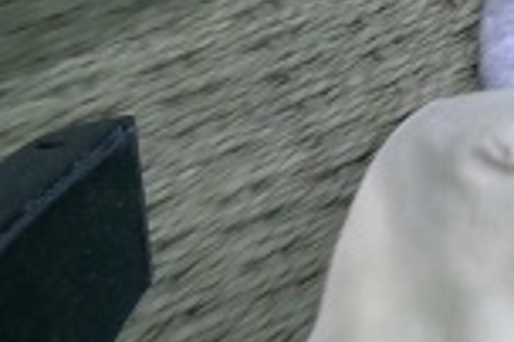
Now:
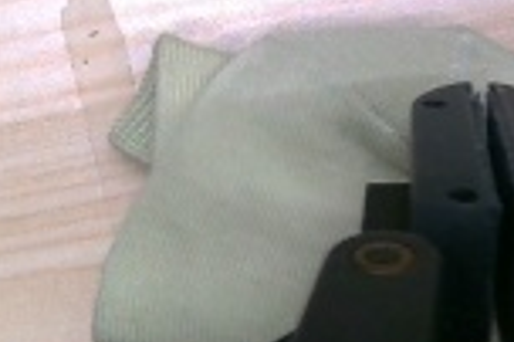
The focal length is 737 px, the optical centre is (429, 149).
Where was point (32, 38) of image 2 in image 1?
out of view
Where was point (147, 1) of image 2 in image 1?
out of view
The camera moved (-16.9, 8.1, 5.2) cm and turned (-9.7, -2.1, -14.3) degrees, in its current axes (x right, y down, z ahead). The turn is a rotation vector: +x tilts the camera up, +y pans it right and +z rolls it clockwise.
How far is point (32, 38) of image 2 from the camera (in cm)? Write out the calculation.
Match in image 1: out of view, so can't triangulate
Estimated depth ≈ 12.8 cm
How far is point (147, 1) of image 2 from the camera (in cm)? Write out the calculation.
Match in image 1: out of view, so can't triangulate
Estimated depth ≈ 13.0 cm
